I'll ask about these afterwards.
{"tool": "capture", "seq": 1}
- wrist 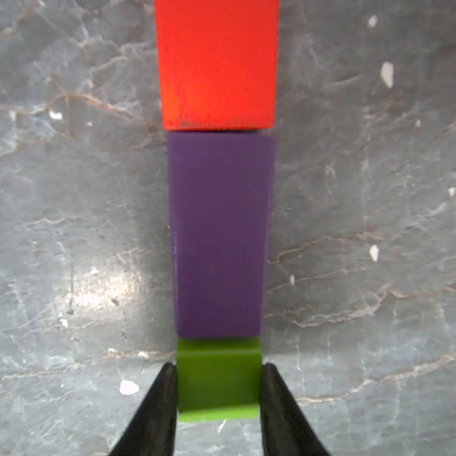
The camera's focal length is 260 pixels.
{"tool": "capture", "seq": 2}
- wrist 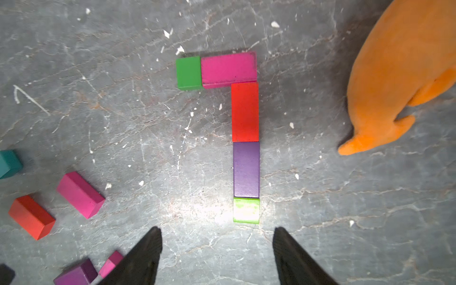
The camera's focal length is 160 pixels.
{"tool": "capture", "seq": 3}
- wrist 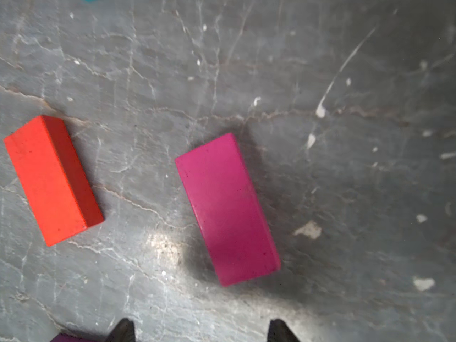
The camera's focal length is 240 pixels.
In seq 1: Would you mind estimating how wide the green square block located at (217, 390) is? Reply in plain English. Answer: The width across the green square block located at (217, 390) works out to 3 cm.
